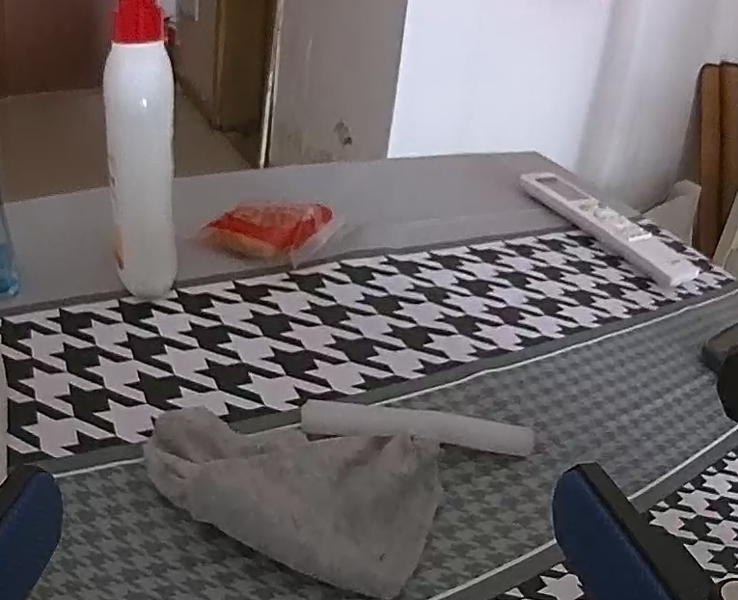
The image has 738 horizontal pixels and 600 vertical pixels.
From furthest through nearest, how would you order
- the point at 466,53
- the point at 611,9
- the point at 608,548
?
the point at 611,9, the point at 466,53, the point at 608,548

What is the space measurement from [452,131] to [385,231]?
3.835ft

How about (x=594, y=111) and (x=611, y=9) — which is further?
(x=594, y=111)

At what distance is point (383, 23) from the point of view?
136.5cm

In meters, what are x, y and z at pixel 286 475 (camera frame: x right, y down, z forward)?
(-0.031, 0.067, 0.217)

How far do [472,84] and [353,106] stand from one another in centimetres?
33.4

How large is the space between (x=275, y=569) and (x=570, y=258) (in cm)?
34.3

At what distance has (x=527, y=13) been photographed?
4.651 ft

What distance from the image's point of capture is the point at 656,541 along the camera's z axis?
0.081 m

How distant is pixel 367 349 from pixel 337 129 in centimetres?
146.5

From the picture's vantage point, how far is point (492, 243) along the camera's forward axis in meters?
0.453

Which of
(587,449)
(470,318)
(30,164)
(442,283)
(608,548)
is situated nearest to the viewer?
(608,548)

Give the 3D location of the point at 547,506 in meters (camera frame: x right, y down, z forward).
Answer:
(0.082, 0.092, 0.248)

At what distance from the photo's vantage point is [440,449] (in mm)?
258

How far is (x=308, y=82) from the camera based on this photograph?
1.813m

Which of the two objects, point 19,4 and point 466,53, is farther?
point 19,4

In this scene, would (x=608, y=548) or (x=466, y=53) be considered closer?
(x=608, y=548)

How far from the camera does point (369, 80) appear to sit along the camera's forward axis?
1.479m

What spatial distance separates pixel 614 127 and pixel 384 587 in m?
1.932

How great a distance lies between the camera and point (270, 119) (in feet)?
7.006

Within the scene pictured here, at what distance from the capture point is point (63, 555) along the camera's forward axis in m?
0.191

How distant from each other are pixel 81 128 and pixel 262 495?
299.2 cm

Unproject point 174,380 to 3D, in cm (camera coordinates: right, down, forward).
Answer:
(-9.6, 4.0, 28.3)
